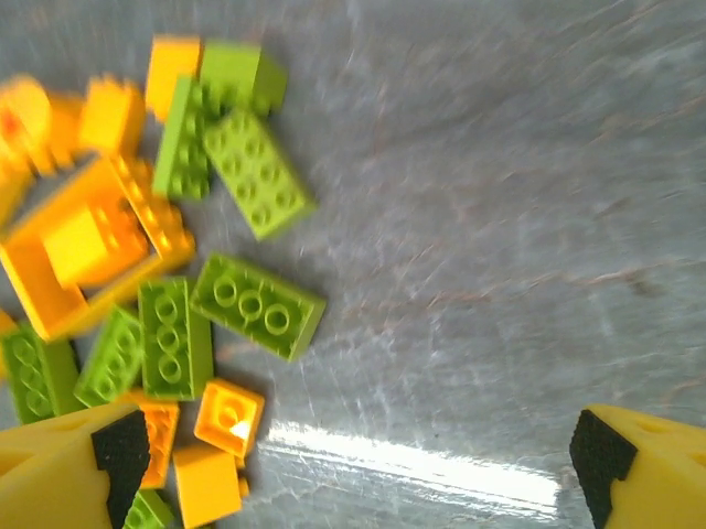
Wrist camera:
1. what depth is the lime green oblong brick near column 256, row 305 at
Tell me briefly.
22.8 centimetres.
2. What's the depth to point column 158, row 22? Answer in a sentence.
That's 26.2 centimetres.
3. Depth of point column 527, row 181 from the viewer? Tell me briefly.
Estimated at 20.4 centimetres.
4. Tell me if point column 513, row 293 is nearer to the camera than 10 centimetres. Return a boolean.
False
